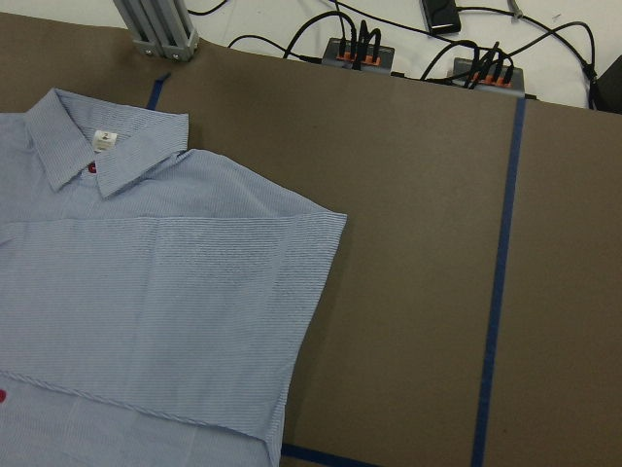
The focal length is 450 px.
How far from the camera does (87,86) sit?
20.24 inches

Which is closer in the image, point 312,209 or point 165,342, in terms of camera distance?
point 165,342

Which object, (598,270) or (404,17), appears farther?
(404,17)

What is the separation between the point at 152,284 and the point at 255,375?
0.445 ft

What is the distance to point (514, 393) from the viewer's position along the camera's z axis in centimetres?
40.5

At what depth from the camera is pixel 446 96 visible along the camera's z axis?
498 mm

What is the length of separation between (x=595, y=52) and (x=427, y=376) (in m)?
0.532

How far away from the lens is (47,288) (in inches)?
17.38

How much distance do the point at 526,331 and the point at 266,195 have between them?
0.285 metres

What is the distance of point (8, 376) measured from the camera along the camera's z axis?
412 mm

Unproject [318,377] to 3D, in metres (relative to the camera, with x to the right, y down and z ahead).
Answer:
(0.006, 0.134, 0.414)

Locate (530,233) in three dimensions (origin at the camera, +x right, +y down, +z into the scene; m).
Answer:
(0.218, 0.001, 0.450)

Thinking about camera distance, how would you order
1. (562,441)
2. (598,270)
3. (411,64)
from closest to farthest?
(562,441)
(598,270)
(411,64)

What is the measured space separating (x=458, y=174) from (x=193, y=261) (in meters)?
0.286

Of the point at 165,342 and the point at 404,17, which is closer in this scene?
the point at 165,342

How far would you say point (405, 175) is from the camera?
47.2 centimetres

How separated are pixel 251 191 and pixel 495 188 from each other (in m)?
0.253

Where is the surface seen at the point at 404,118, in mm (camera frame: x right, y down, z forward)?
(101, -125, 492)

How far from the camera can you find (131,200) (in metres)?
0.471

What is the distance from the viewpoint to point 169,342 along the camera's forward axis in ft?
1.384

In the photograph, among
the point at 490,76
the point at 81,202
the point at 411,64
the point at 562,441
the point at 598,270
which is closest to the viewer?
the point at 562,441

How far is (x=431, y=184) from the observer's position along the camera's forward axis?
18.43 inches

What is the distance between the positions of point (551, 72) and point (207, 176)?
495mm
